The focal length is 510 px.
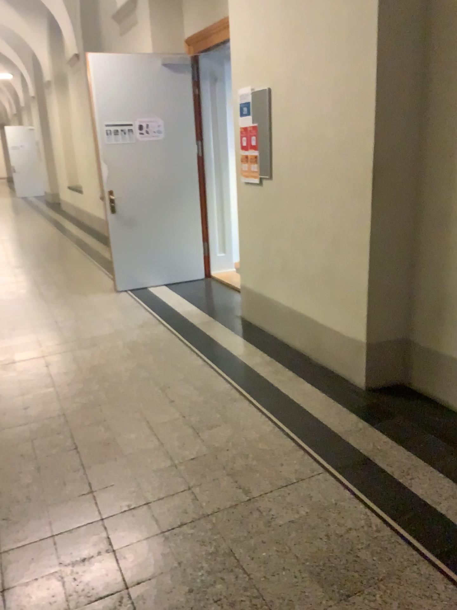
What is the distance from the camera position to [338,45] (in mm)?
2836

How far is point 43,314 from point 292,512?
340cm

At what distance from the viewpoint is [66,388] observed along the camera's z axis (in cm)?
331

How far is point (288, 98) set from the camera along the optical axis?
3.35 metres

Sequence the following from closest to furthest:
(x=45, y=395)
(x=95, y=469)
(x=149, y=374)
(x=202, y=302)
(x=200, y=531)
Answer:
(x=200, y=531)
(x=95, y=469)
(x=45, y=395)
(x=149, y=374)
(x=202, y=302)

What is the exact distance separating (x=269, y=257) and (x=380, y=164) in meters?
1.35

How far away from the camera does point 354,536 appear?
1979 millimetres

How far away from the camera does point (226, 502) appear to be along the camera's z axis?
2.19 m

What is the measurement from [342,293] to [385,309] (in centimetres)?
29

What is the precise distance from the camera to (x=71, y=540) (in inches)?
79.6

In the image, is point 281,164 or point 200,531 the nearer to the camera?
point 200,531

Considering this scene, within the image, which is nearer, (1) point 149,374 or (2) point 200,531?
(2) point 200,531

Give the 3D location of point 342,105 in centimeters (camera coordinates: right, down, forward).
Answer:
(65, -109, 288)

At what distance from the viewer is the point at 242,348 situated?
3830 mm

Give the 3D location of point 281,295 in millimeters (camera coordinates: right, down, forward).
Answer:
(407, -21, 3879)

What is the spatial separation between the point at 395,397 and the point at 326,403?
16.5 inches

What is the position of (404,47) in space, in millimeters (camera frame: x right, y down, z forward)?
(906, -1281, 2605)

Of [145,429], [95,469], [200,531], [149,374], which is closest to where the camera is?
[200,531]

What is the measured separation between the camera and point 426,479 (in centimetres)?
228

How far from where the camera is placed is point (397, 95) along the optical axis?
267 cm

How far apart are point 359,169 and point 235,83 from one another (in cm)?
161

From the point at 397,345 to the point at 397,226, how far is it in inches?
28.9

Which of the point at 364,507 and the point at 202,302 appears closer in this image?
the point at 364,507
